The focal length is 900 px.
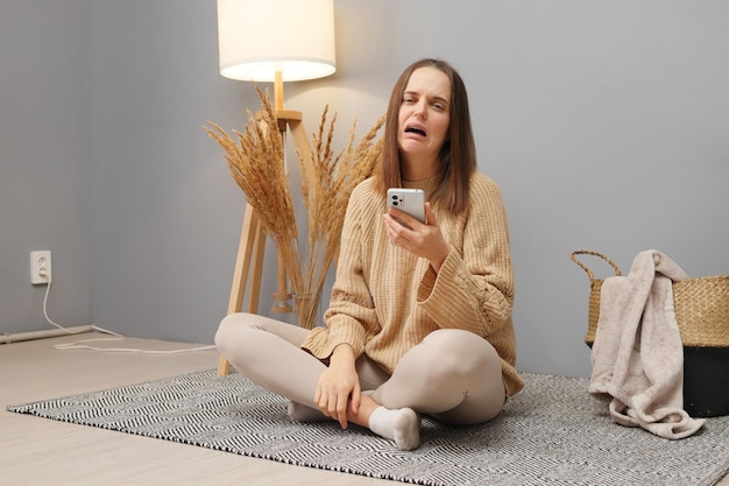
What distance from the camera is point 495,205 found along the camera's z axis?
1688mm

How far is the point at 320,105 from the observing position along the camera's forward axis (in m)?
2.67

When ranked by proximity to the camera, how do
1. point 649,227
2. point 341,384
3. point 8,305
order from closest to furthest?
point 341,384 < point 649,227 < point 8,305

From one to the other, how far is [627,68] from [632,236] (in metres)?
0.40

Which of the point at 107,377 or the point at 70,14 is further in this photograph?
the point at 70,14

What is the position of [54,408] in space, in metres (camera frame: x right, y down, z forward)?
(-0.66, 0.35, 1.89)

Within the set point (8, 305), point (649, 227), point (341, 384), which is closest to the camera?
point (341, 384)

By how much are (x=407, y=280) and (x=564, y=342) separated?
72cm

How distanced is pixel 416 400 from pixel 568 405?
52 cm

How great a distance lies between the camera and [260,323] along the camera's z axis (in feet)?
5.66

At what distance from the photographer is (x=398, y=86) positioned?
1.74m

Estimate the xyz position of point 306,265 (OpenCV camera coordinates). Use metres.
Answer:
(-0.17, 0.06, 2.62)

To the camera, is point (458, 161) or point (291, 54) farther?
point (291, 54)

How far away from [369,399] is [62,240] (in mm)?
1970

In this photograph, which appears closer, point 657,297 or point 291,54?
point 657,297

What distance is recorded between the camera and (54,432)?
169cm

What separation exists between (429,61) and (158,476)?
923 millimetres

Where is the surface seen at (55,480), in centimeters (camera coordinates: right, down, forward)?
(-47, 36, 137)

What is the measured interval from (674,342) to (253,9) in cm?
136

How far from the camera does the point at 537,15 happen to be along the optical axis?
7.41 ft

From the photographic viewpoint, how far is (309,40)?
2373mm

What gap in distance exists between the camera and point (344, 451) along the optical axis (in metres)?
1.48

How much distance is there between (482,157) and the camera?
2357 mm
